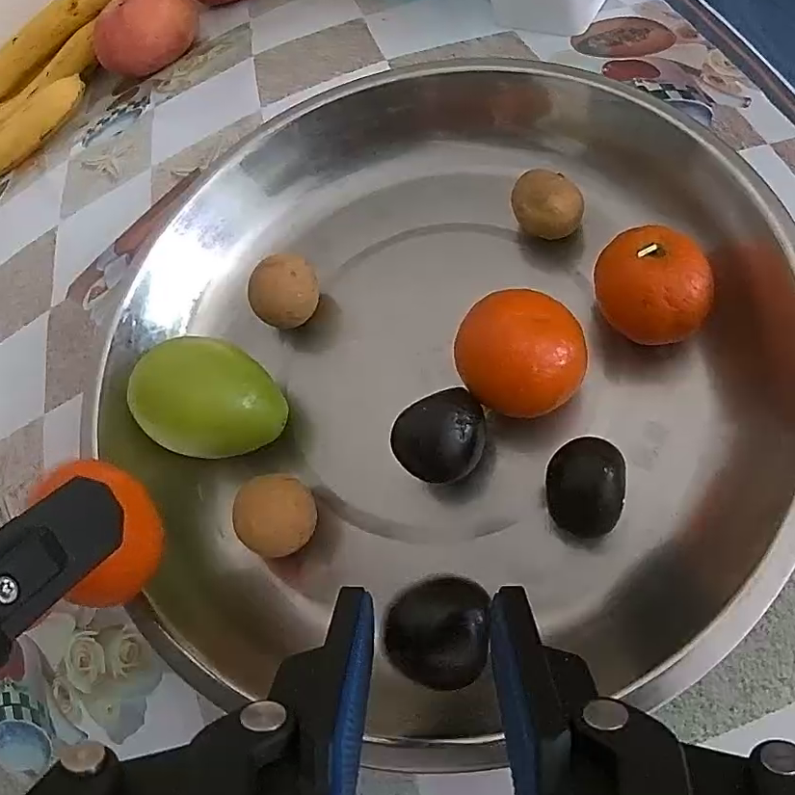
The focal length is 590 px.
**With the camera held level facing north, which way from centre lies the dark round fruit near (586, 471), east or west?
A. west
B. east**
B. east

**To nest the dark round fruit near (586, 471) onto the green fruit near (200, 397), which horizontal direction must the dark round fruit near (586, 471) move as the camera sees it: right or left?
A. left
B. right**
A. left

